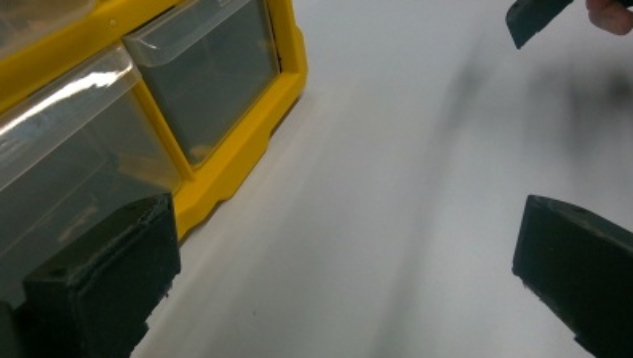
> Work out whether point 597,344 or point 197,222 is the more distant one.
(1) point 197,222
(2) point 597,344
(1) point 197,222
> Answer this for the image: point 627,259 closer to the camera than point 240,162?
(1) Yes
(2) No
(1) Yes
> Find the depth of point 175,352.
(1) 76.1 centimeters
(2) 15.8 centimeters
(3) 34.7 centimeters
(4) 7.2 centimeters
(2) 15.8 centimeters
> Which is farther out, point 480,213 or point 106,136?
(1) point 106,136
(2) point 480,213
(2) point 480,213
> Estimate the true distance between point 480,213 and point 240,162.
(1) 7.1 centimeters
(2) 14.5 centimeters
(2) 14.5 centimeters
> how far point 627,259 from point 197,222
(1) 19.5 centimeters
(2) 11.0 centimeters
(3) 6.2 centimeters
(1) 19.5 centimeters
